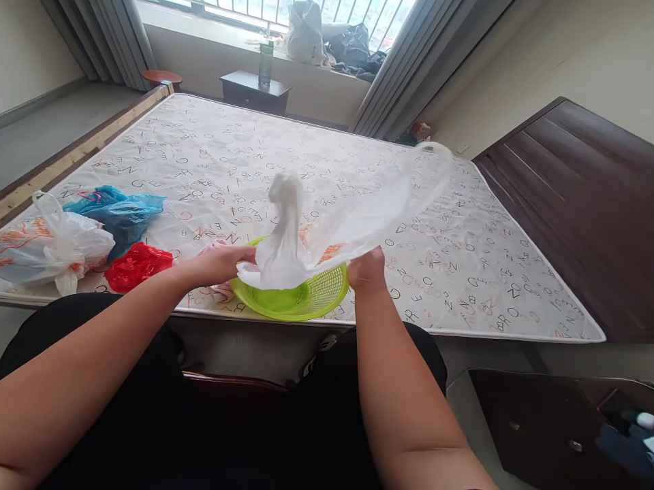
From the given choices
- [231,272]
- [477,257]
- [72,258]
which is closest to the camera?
[231,272]

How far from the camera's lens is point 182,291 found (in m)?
0.27

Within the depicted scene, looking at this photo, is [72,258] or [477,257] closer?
[72,258]

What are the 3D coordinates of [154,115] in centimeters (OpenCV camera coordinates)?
(-80.4, -80.6, 88.3)

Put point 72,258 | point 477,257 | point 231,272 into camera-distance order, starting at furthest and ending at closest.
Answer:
point 477,257 → point 72,258 → point 231,272

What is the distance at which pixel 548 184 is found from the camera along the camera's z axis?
4.282ft

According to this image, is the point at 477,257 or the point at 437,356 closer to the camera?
the point at 437,356

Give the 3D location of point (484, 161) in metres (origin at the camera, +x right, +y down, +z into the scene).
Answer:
(1.066, -0.766, 1.645)

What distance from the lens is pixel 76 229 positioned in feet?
1.22

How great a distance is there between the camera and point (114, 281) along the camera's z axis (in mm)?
459

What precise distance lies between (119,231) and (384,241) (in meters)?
0.89

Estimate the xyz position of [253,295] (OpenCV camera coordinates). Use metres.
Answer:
(-0.215, 0.193, 0.586)

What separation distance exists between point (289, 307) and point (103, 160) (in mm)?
974

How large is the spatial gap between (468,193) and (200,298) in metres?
1.59

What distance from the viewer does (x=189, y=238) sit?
2.044 feet

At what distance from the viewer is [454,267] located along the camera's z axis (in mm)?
962

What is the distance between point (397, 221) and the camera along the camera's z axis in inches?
40.58

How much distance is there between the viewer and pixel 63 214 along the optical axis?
1.227 ft

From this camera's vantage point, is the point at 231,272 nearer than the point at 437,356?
Yes

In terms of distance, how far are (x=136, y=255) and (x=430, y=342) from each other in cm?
73.1

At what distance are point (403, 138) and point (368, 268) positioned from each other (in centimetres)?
233.1

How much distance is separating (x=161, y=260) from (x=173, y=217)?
0.24 m

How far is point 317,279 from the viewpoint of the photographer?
25.68 inches
